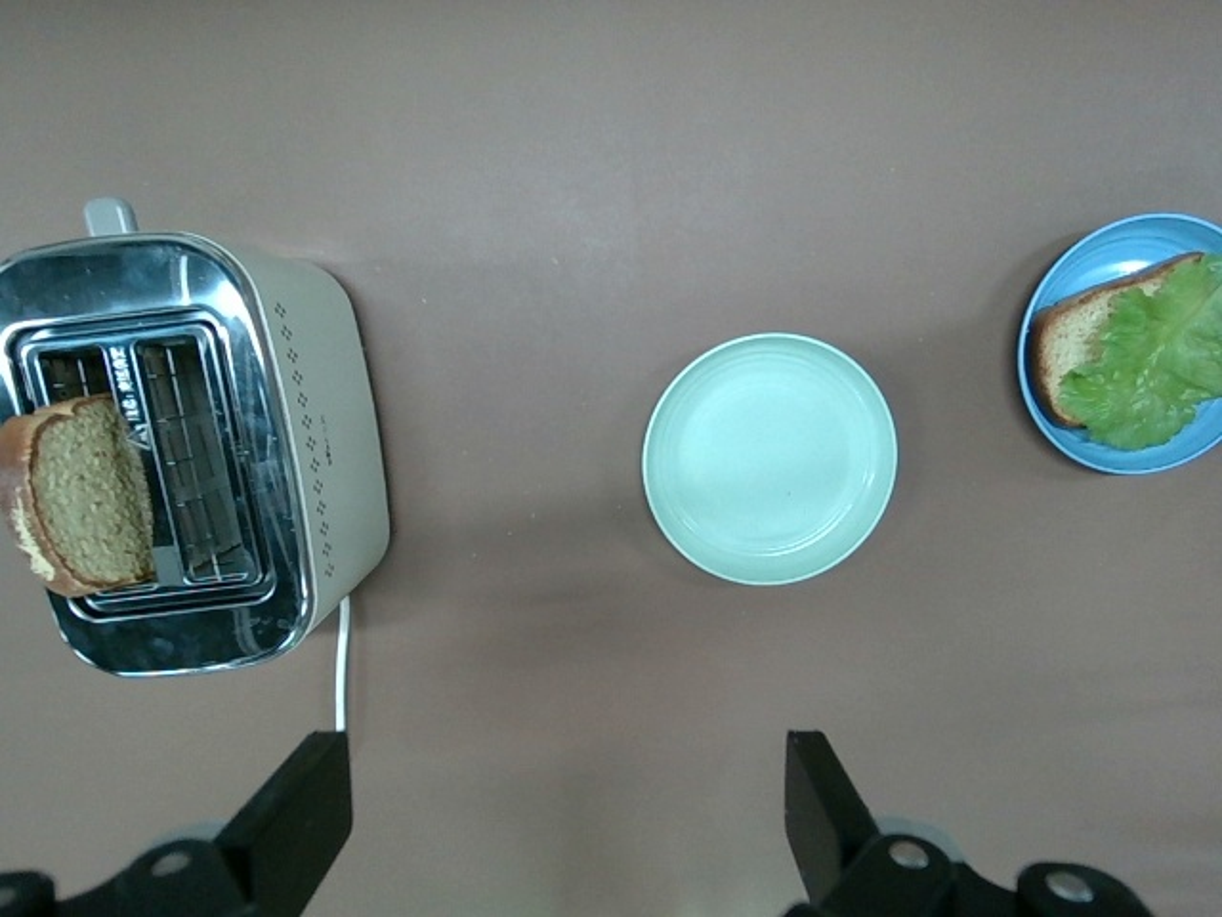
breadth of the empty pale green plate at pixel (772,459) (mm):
200
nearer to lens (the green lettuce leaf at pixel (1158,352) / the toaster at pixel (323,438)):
toaster
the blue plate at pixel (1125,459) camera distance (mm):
586
